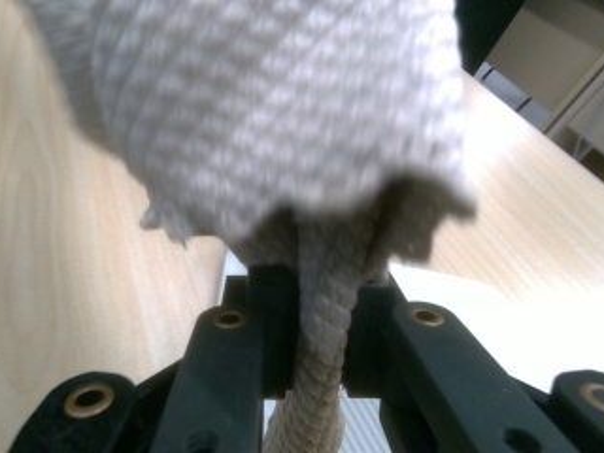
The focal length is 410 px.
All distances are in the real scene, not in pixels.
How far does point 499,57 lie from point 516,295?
1786 mm

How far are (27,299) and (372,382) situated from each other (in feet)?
0.541

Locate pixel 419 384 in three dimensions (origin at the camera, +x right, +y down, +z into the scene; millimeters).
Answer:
(17, 23, 62)

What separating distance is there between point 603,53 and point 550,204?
1.399 m

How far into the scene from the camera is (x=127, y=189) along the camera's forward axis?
0.777ft

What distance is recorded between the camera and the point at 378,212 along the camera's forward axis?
0.073 m

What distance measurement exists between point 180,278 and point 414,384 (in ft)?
0.541

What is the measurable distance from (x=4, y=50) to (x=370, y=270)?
1.137ft

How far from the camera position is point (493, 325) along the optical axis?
245mm

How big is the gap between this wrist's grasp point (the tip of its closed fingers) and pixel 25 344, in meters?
0.132

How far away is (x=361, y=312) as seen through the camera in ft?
0.262

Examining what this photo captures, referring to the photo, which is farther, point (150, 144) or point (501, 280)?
point (501, 280)

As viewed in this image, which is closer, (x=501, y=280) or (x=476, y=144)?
(x=501, y=280)

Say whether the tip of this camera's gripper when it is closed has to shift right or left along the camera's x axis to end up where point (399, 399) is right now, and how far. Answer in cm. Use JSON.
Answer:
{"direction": "right", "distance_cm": 1.8}

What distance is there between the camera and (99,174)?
0.238m

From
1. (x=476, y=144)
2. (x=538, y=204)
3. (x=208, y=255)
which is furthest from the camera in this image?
(x=476, y=144)

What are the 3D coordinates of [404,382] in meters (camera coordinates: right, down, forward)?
(0.017, 0.026, 0.070)

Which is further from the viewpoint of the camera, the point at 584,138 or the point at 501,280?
the point at 584,138

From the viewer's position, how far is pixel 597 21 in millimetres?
1445

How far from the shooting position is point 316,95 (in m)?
0.057

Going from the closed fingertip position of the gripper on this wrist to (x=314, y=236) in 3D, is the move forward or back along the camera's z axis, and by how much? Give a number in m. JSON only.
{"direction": "back", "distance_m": 0.036}

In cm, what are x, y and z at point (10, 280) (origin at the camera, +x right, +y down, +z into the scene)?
(-13.4, 2.5, 17.7)

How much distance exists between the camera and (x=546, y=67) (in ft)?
5.263

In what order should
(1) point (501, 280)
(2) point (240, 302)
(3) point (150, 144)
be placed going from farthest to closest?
1. (1) point (501, 280)
2. (2) point (240, 302)
3. (3) point (150, 144)

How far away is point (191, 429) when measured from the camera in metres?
0.048

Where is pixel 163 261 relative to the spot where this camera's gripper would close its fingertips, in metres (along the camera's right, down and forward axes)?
(-0.073, 0.012, 0.099)
